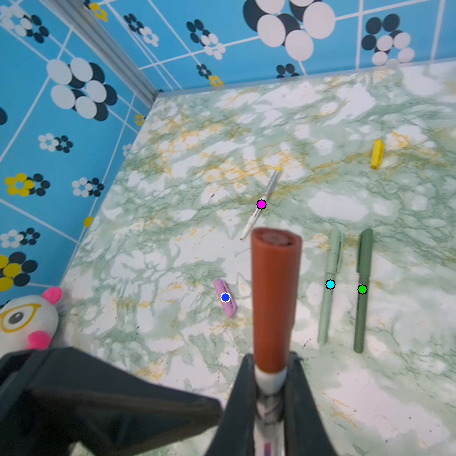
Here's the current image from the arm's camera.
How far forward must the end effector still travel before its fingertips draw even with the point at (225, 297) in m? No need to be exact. 0.22m
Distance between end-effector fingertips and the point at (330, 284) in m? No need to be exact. 0.24m
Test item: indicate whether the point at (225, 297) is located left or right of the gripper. Left
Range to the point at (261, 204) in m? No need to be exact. 0.41m
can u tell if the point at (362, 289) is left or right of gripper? Right
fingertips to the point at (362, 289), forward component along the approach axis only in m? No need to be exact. 0.17m
